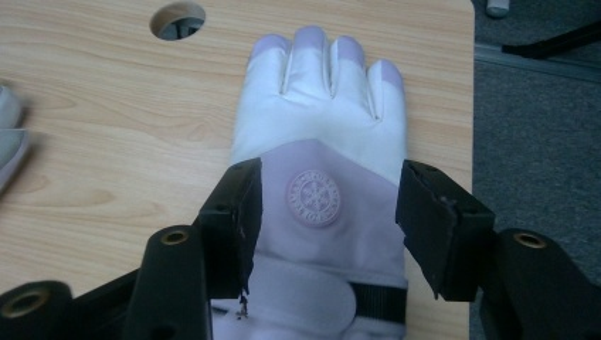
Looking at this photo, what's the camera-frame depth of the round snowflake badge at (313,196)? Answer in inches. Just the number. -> 6
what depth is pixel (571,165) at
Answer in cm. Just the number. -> 85
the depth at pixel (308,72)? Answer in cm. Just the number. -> 19
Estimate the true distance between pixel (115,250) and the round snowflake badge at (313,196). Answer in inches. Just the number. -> 5
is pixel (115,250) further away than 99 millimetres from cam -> yep
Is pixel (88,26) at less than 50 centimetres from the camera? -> yep
